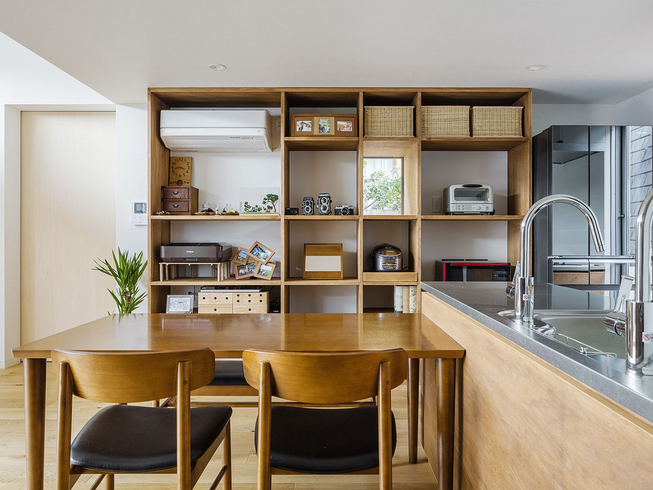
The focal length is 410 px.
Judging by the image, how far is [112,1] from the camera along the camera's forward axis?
2059mm

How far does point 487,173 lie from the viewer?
3716 mm

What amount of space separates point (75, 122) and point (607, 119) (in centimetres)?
488

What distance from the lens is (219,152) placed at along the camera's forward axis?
3711mm

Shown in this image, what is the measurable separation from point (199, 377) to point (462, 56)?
2520mm

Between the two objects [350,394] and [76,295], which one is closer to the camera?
[350,394]

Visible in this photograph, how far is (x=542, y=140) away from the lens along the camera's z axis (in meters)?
3.20

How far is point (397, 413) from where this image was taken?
2.64m

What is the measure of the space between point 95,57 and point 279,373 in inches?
103

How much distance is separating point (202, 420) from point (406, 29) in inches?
87.5

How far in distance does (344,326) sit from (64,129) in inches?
139

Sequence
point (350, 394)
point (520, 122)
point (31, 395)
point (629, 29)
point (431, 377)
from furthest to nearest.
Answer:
point (520, 122)
point (629, 29)
point (431, 377)
point (31, 395)
point (350, 394)

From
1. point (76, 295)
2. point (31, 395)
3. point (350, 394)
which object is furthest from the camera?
point (76, 295)

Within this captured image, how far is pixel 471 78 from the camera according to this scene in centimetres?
307

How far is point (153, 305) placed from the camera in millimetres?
3372

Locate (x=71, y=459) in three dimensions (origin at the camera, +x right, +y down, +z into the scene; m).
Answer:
(-0.78, 0.66, 1.26)

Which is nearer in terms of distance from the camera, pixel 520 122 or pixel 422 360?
pixel 422 360

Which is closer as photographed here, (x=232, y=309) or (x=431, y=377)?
(x=431, y=377)

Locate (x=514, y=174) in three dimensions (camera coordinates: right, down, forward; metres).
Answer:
(1.62, -0.61, 3.56)

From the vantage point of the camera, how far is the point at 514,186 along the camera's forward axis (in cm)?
357

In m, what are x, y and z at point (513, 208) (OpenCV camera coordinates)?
(1.61, -0.31, 3.55)

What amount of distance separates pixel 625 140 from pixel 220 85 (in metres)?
3.13

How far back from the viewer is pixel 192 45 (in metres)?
2.55
